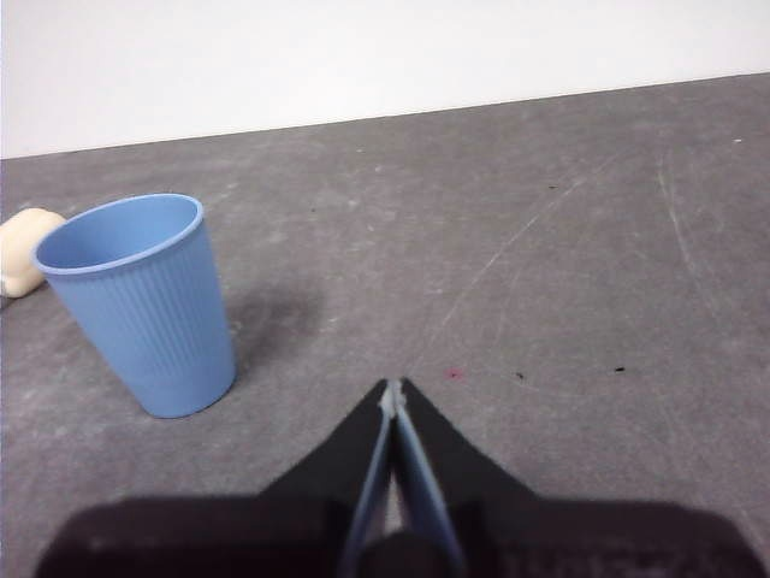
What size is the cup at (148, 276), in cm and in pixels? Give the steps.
Real size ~ 12.2 cm
Edges: (98, 207), (228, 388)
Size in pixels = sqrt((228 - 98)**2 + (388 - 207)**2) = 223 px
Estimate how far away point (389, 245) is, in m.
0.44
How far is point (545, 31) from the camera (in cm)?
65.7
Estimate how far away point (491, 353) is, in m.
0.31
